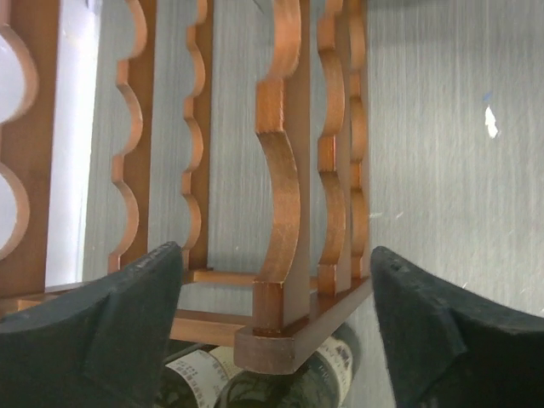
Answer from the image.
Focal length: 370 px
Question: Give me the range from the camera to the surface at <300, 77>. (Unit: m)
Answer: About 0.181 m.

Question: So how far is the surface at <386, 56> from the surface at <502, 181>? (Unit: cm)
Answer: About 18.4 cm.

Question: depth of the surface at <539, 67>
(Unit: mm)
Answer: About 352 mm.

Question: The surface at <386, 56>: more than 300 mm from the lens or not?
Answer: Yes.

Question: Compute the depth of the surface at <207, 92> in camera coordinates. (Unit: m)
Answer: About 0.476 m.

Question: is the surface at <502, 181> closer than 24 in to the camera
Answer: Yes.

